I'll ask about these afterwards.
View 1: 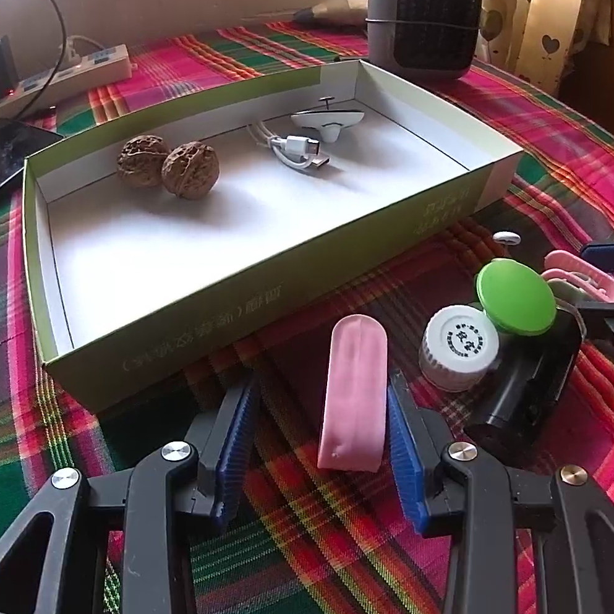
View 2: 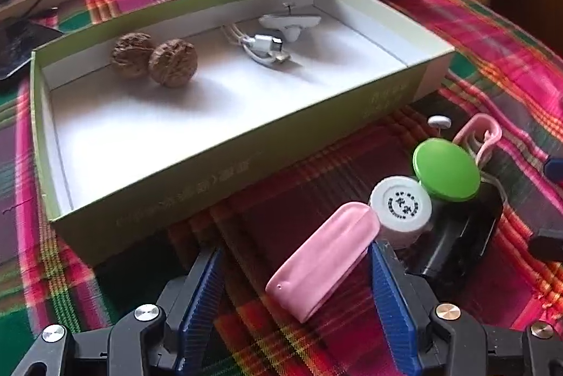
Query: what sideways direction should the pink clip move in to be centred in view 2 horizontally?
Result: Left.
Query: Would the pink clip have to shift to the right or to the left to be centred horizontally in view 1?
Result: Left.
